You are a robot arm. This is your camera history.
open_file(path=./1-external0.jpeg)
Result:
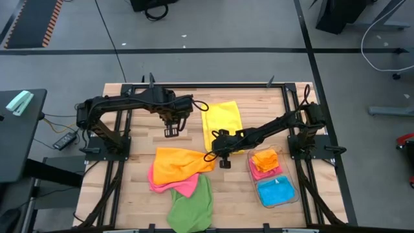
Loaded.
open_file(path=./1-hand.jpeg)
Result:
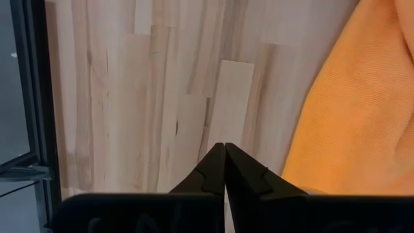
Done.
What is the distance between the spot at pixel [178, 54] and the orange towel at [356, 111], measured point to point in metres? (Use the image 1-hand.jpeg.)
approx. 0.221 m
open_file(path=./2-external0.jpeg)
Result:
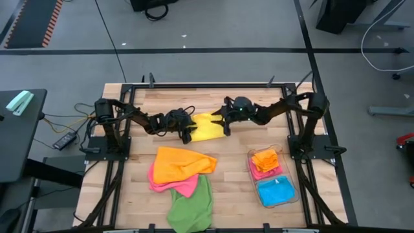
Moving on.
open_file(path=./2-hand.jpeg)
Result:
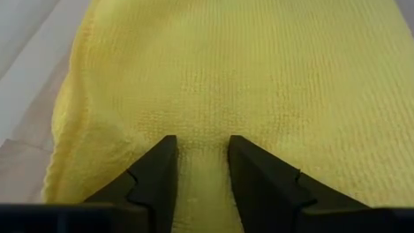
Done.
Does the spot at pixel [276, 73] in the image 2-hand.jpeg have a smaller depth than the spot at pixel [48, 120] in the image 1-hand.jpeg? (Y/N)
Y
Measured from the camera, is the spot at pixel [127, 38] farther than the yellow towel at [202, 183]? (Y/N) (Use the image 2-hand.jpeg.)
Y
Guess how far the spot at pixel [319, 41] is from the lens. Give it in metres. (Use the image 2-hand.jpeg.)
approx. 0.139 m
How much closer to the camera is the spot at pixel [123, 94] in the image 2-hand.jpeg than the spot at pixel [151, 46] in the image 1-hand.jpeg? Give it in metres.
0.150 m
